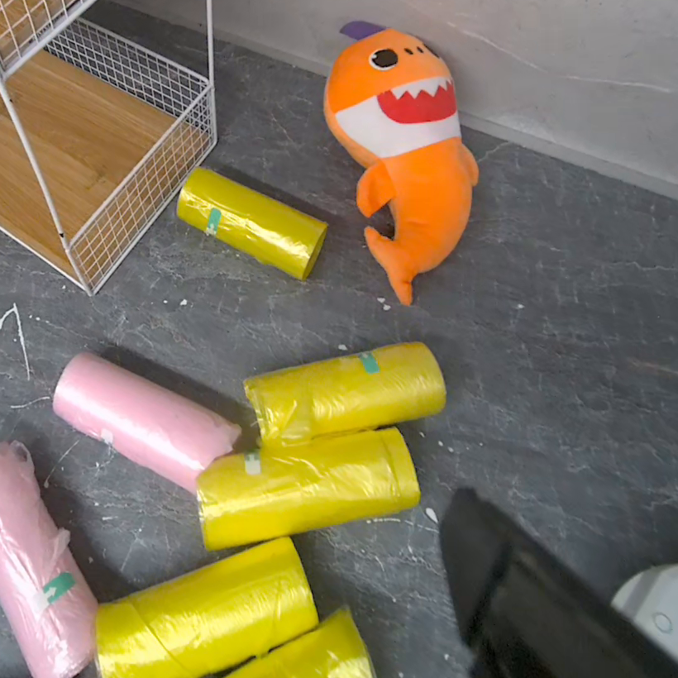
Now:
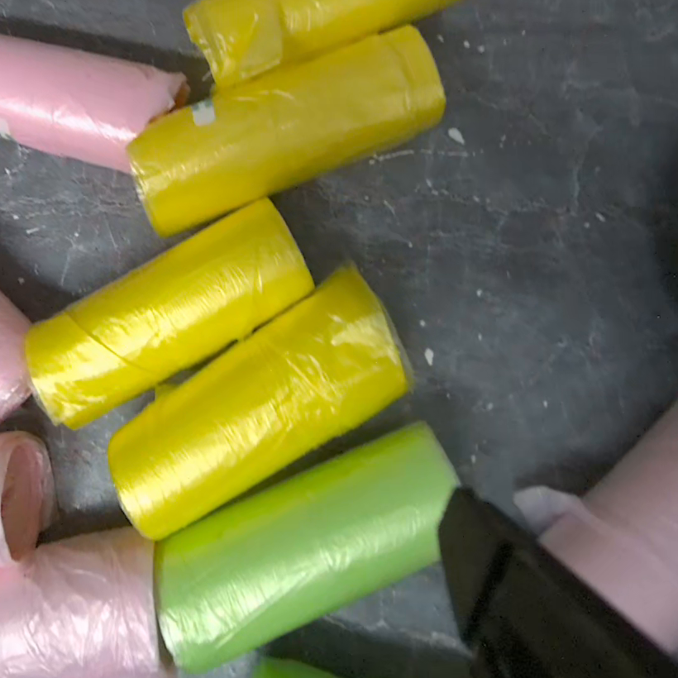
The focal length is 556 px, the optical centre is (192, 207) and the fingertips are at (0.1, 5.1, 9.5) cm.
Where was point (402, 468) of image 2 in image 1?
out of view
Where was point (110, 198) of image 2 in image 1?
[170, 504]
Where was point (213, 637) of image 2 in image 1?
out of view
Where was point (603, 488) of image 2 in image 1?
out of view
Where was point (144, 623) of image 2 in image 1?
out of view
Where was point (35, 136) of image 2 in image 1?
[130, 449]
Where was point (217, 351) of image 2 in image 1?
[239, 663]
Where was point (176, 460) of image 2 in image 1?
out of view
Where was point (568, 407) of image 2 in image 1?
out of view
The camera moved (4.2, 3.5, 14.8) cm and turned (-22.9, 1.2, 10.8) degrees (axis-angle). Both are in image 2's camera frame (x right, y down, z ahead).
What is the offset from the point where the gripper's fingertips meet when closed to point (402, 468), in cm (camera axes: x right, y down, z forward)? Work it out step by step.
Match in image 1: out of view, so can't triangulate
Depth by eye ≈ 23.0 cm
Right of the camera ≈ 8.7 cm
Down from the camera ≈ 10.1 cm
Offset = (right, down, depth) - fingertips = (8.7, 10.1, 23.0) - (0.1, 5.1, 9.5) = (8.6, 5.0, 13.5) cm
Between the fingers? no
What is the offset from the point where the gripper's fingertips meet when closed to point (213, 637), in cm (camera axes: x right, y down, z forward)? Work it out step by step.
Match in image 1: out of view, so can't triangulate
Depth by eye ≈ 22.5 cm
Right of the camera ≈ 0.9 cm
Down from the camera ≈ 16.2 cm
Offset = (right, down, depth) - fingertips = (0.9, 16.2, 22.5) - (0.1, 5.1, 9.5) = (0.8, 11.1, 13.0) cm
Between the fingers? no
